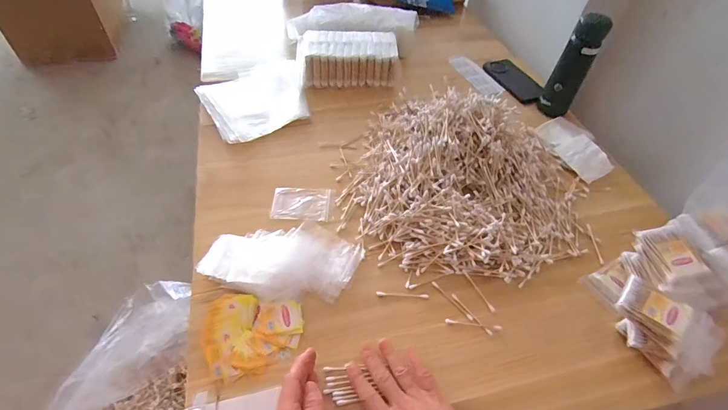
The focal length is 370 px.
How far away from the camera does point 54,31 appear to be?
1.563 metres

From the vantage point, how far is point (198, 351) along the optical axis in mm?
437

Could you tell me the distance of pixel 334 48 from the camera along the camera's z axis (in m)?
0.749

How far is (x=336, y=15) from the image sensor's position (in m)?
0.848

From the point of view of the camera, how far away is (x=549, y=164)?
2.093 feet

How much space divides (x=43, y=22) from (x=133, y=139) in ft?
2.187

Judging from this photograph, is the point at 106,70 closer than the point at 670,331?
No

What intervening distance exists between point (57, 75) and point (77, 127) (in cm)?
30.4

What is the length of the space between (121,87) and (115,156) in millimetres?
388

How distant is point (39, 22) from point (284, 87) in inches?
59.44

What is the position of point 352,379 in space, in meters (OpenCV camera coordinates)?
(-0.014, 0.200, 0.427)

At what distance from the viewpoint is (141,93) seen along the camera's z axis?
160.7 centimetres

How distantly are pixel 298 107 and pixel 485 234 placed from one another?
420 millimetres

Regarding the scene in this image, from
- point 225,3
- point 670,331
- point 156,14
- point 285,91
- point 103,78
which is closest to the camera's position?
point 670,331

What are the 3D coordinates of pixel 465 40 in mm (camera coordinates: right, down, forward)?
(250, -403, 915)

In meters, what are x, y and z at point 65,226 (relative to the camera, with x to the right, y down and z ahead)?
(-1.022, 0.074, 1.274)

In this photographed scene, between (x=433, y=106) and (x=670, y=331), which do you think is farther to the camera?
(x=433, y=106)

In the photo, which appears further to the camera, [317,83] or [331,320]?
[317,83]

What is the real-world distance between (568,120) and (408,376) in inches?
22.66

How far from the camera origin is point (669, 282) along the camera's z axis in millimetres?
445

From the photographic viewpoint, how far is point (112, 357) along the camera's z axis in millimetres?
752

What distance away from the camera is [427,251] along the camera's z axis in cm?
52.8

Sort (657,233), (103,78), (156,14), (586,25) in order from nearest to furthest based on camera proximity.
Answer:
(657,233) < (586,25) < (103,78) < (156,14)
